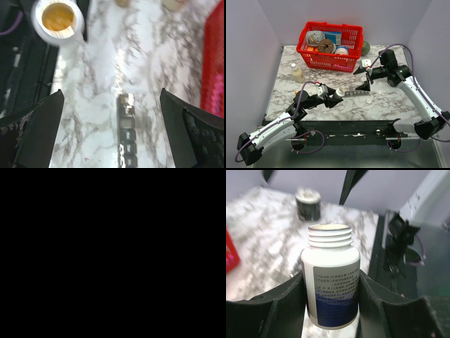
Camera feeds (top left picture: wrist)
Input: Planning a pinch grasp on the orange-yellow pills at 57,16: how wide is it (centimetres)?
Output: 2.9 centimetres
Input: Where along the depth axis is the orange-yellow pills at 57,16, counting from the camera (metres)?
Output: 0.160 metres
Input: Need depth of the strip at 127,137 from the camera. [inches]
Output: 15.6 inches
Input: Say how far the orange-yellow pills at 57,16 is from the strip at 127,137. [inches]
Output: 12.7 inches
